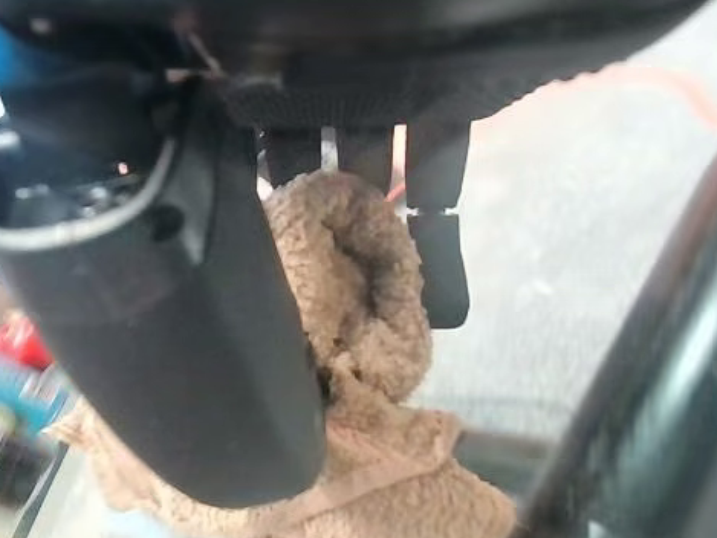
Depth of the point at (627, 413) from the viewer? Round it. Approx. 0.13 meters
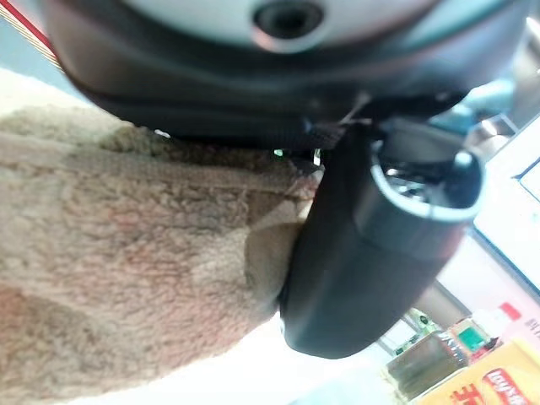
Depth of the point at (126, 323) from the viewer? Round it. Approx. 0.07 meters
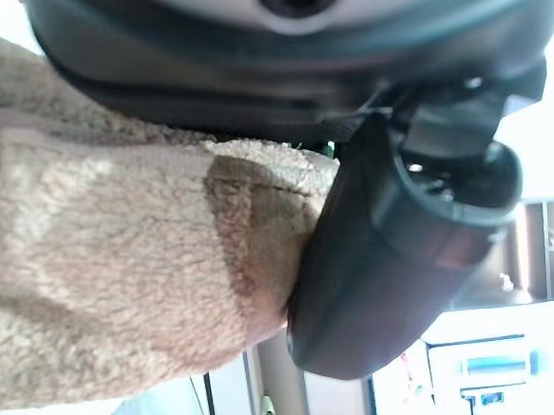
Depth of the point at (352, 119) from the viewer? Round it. Approx. 0.07 meters
